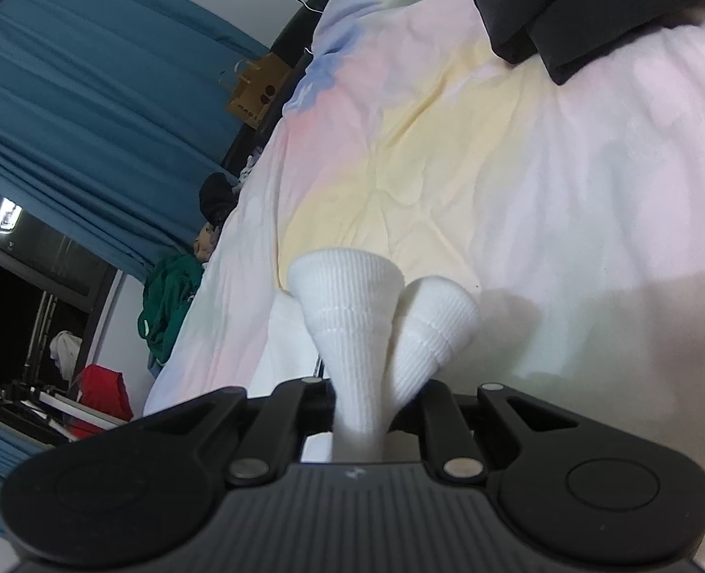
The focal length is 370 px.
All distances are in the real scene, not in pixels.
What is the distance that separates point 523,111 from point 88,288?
6.597 ft

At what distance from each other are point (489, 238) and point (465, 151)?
82 mm

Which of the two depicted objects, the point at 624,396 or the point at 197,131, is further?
the point at 197,131

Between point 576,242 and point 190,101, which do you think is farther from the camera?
point 190,101

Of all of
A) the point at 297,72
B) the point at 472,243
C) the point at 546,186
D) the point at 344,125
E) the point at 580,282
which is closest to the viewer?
the point at 580,282

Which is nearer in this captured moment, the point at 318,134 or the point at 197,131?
the point at 318,134

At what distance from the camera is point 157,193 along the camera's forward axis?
155.3 cm

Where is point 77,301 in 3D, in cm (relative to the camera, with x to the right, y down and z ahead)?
(-143.2, 8.5, 152.0)

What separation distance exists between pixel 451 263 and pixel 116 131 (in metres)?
1.844

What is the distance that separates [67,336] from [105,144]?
1224 millimetres

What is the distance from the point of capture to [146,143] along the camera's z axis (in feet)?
4.923

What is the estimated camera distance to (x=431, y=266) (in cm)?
23.3

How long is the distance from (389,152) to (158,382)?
55.2 centimetres

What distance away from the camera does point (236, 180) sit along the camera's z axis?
4.593 feet

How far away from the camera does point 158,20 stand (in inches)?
55.43

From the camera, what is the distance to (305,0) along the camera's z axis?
1.269 meters

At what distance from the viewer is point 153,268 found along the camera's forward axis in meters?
1.542

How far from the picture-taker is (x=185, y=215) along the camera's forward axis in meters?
1.640

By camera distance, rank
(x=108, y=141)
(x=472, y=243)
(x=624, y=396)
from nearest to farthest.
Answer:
1. (x=624, y=396)
2. (x=472, y=243)
3. (x=108, y=141)

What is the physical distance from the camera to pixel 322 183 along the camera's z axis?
42.5 cm

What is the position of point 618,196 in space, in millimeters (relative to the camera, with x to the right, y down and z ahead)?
(128, -42, 139)

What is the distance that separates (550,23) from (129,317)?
73.97 inches

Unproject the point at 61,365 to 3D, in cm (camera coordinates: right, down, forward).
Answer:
(-183.8, 51.4, 174.8)
